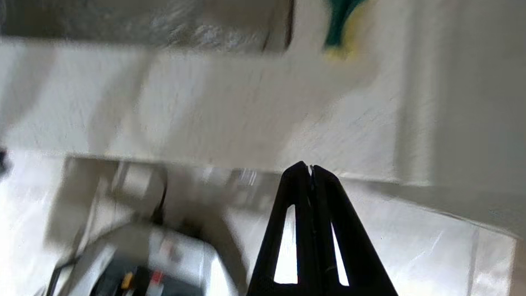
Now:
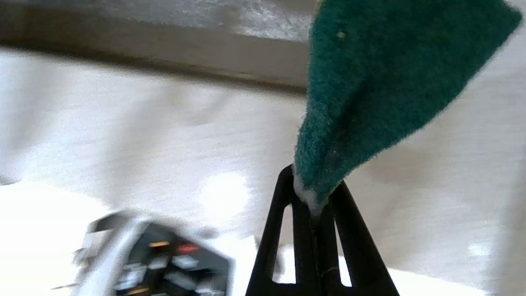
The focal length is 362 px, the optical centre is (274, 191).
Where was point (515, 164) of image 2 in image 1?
[390, 90]
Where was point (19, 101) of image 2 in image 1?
[2, 82]
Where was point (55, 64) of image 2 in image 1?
[35, 49]
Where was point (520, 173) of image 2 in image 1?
[394, 96]
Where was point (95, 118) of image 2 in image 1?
[69, 89]
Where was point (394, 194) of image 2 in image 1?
[308, 120]
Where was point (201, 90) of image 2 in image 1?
[156, 58]
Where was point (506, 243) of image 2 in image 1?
[394, 147]
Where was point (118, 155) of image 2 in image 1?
[90, 116]
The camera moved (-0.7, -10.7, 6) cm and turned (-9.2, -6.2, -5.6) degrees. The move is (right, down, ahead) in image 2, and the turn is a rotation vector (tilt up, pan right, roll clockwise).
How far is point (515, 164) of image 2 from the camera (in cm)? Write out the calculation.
In image 1: (390, 90)
Lens distortion: small
Without the rotation = (390, 90) rotated by (9.2, 6.2, 5.6) degrees = (457, 33)
Parallax in y = 33 − 164 = -131 px
Pixels from centre = 33 − 191 = -158 px
Depth = (focal length × move down − pixels from centre × move ahead) / parallax = (362 × (-10.7) − (-158) × 6) / (-131) = (-3873.4 − (-948)) / (-131) = -2925.4 / (-131) = 22.3 cm
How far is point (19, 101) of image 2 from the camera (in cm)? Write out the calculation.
In image 1: (2, 82)
Lens distortion: small
Without the rotation = (2, 82) rotated by (9.2, 6.2, 5.6) degrees = (58, 1)
Parallax in y = 1 − 101 = -100 px
Pixels from centre = 1 − 191 = -190 px
Depth = (focal length × move down − pixels from centre × move ahead) / parallax = (362 × (-10.7) − (-190) × 6) / (-100) = (-3873.4 − (-1140)) / (-100) = -2733.4 / (-100) = 27.3 cm
